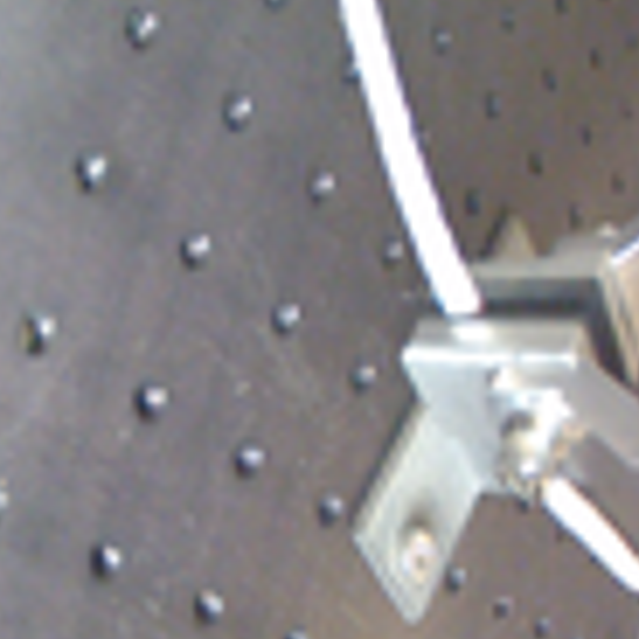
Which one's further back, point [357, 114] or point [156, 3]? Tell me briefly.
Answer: Looks like point [357, 114].
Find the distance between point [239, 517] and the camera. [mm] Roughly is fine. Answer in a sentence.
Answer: I'd say 152 mm.
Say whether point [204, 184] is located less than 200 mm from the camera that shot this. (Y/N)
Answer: Y
